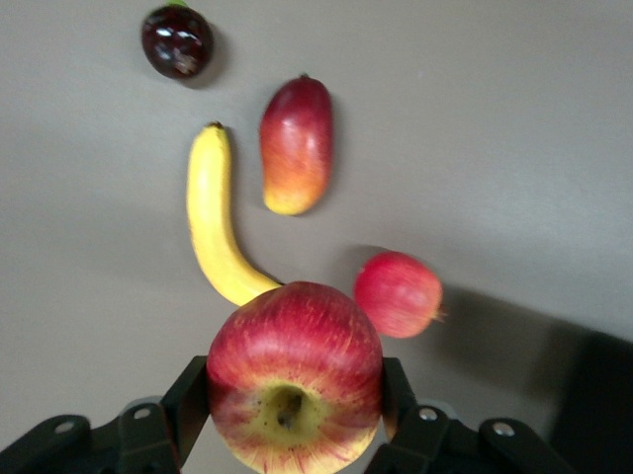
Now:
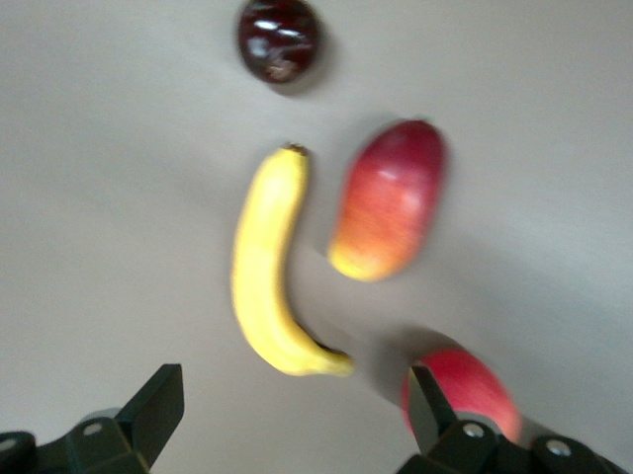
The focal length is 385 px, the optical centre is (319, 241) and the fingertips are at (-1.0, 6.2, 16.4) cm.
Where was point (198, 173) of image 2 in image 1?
[143, 170]
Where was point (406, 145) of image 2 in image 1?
[296, 97]
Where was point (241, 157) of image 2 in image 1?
[176, 147]
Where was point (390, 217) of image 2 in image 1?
[299, 154]
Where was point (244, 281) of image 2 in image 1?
[203, 242]
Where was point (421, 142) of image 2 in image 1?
[307, 91]
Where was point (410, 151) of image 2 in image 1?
[301, 100]
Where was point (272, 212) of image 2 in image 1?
[208, 179]
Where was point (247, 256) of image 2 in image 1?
[198, 219]
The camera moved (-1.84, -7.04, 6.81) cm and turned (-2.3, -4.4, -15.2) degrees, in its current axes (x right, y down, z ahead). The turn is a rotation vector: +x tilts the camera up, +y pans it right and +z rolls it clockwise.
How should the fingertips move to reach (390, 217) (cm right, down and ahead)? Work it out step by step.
Match in image 1: (299, 154)
Lens distortion: small
With the camera's turn undone = (299, 154) rotated by (2.3, 4.4, 15.2) degrees = (354, 139)
Shift in y = 139 - 217 = -78 px
Pixels from centre = 139 - 241 = -102 px
Depth = (focal length * move down - pixels from centre * move ahead) / shift = (385 * (-7.04) - (-102) * 6.81) / (-78) = (-2710.4 - (-694.62)) / (-78) = -2015.78 / (-78) = 25.8 cm
Right of the camera = (x - centre x) * depth / focal length = (390 - 319) * 25.8 / 385 = 4.8 cm
Down from the camera = (y - centre y) * depth / focal length = (217 - 241) * 25.8 / 385 = -1.6 cm
Offset = (right, down, depth) - fingertips = (4.8, -1.6, 25.8) - (-1.0, 6.2, 16.4) = (5.8, -7.8, 9.4) cm
Between the fingers? no
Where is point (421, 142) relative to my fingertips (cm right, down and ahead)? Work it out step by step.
Match in image 1: (307, 91)
Lens distortion: small
With the camera's turn undone = (307, 91) rotated by (2.3, 4.4, 15.2) degrees = (379, 78)
Shift in y = 78 - 142 = -64 px
Pixels from centre = 78 - 241 = -163 px
Depth = (focal length * move down - pixels from centre * move ahead) / shift = (385 * (-7.04) - (-163) * 6.81) / (-64) = (-2710.4 - (-1110.03)) / (-64) = -1600.37 / (-64) = 25.0 cm
Right of the camera = (x - centre x) * depth / focal length = (421 - 319) * 25.0 / 385 = 6.6 cm
Down from the camera = (y - centre y) * depth / focal length = (142 - 241) * 25.0 / 385 = -6.4 cm
Offset = (right, down, depth) - fingertips = (6.6, -6.4, 25.0) - (-1.0, 6.2, 16.4) = (7.6, -12.6, 8.6) cm
Between the fingers? no
